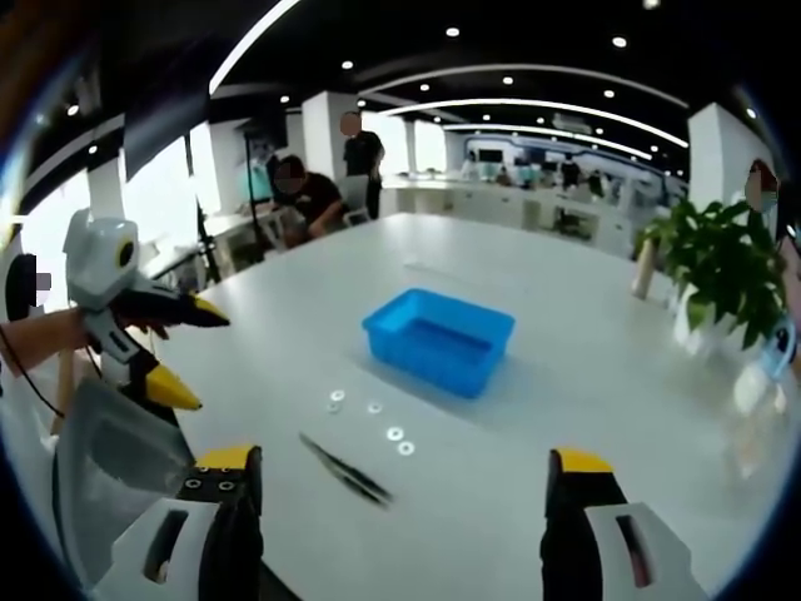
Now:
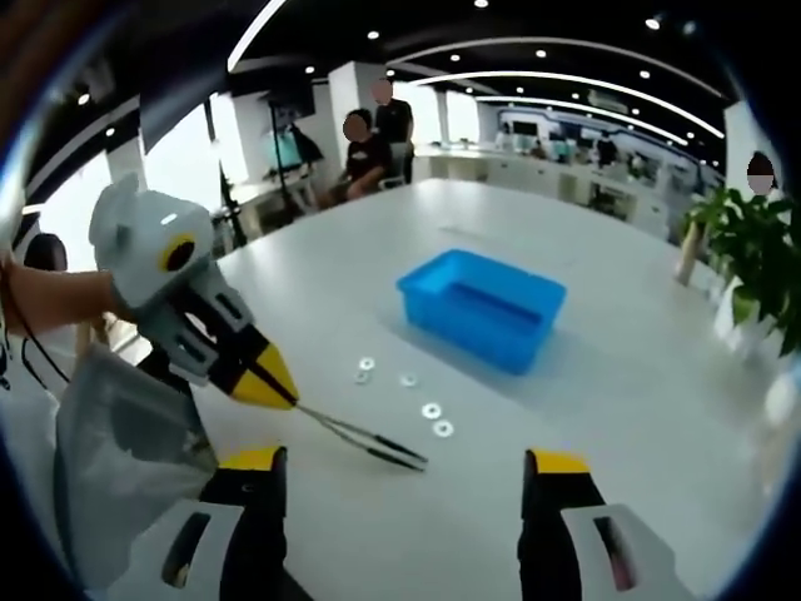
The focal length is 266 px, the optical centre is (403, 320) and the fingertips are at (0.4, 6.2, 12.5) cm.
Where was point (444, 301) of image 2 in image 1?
[405, 337]
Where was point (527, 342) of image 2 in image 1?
[479, 369]
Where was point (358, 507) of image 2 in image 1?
[334, 522]
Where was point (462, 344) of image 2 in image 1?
[421, 375]
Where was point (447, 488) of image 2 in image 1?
[412, 505]
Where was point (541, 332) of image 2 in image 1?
[492, 359]
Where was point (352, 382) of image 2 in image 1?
[325, 412]
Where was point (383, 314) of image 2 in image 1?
[350, 350]
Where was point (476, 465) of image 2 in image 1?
[436, 480]
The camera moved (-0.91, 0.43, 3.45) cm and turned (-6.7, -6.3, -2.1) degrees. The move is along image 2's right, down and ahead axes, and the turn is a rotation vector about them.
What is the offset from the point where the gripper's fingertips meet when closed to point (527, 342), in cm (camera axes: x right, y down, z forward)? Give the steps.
Match in image 1: (479, 369)
Lens distortion: too large to triangulate
Estimated depth: about 22.0 cm
Right of the camera: about 11.1 cm
Down from the camera: about 1.9 cm
From the fingertips = (right, down, depth) - fingertips = (11.1, 1.9, 22.0) - (0.4, 6.2, 12.5) = (10.7, -4.3, 9.5) cm
Would the fingertips close on that exact spot? no
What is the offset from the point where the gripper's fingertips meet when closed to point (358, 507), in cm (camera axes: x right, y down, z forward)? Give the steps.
Match in image 1: (334, 522)
Lens distortion: too large to triangulate
Estimated depth: about 16.5 cm
Right of the camera: about -3.5 cm
Down from the camera: about 14.3 cm
From the fingertips = (right, down, depth) - fingertips = (-3.5, 14.3, 16.5) - (0.4, 6.2, 12.5) = (-3.9, 8.1, 4.0) cm
Would the fingertips close on that exact spot? no
